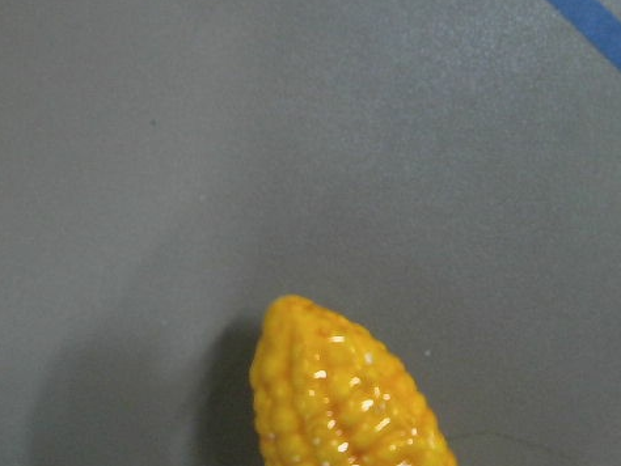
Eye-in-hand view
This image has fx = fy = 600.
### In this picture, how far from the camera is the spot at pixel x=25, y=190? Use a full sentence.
The spot at pixel x=25, y=190 appears at a camera distance of 5.7 inches.

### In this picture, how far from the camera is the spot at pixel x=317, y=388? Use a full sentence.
The spot at pixel x=317, y=388 appears at a camera distance of 4.9 inches.

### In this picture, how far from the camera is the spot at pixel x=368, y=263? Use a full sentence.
The spot at pixel x=368, y=263 appears at a camera distance of 6.2 inches.

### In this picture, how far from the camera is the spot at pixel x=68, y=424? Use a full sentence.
The spot at pixel x=68, y=424 appears at a camera distance of 5.8 inches.

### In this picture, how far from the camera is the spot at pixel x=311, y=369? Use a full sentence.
The spot at pixel x=311, y=369 appears at a camera distance of 4.9 inches.

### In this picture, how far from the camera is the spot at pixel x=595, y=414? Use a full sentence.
The spot at pixel x=595, y=414 appears at a camera distance of 6.6 inches.

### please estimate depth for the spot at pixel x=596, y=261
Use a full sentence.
The spot at pixel x=596, y=261 is at a depth of 6.5 inches.

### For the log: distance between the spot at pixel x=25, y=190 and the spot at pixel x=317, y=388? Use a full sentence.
The actual distance between the spot at pixel x=25, y=190 and the spot at pixel x=317, y=388 is close to 3.4 inches.

